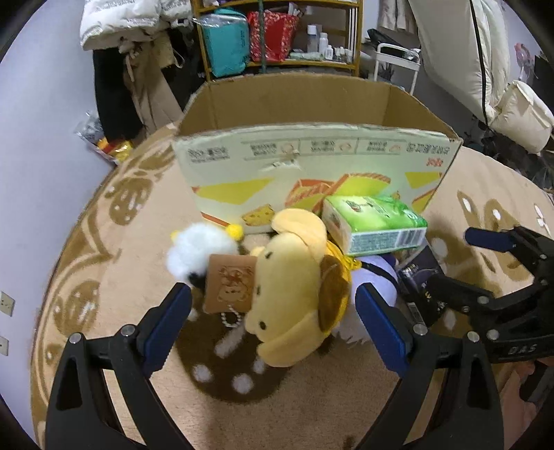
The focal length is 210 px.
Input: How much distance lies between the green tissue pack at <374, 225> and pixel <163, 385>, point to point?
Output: 21.3 cm
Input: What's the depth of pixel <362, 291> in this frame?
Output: 10.0 cm
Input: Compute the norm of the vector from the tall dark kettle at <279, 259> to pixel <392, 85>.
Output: This photo doesn't show any tall dark kettle.
